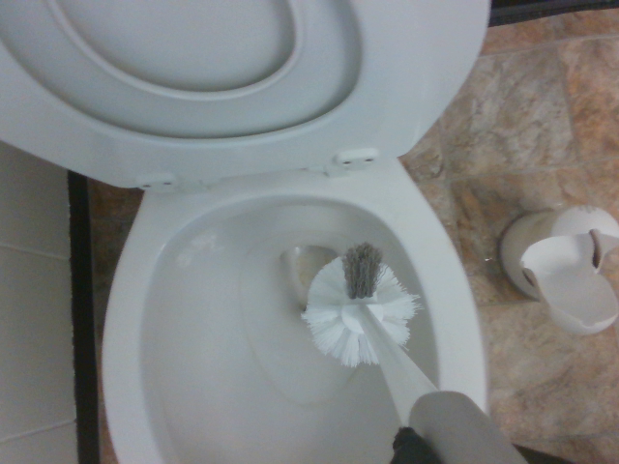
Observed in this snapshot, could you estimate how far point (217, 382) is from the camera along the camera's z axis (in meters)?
0.66

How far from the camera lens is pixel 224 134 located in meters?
0.48

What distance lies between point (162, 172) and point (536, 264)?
55.9 centimetres

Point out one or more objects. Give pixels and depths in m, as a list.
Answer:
- large white ceramic toilet (127, 318): 0.566 m

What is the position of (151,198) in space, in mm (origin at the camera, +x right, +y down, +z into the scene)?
(-159, -27, 585)

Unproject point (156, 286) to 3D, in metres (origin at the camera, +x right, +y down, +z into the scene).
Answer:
(-0.154, 0.061, 0.584)

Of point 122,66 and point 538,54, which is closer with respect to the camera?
point 122,66

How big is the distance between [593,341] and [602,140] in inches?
12.07

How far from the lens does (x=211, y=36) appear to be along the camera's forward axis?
377 millimetres

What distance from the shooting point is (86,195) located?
0.98 m

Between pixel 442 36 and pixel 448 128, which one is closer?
pixel 442 36

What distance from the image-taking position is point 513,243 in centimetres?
86.7

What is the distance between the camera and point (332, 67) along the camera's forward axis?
1.308 ft

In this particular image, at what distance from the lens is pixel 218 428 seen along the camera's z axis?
63.4 cm

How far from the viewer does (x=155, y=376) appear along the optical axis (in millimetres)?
580

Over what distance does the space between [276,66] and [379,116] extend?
92 mm

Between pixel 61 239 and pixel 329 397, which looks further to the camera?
pixel 61 239

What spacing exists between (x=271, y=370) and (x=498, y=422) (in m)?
0.37
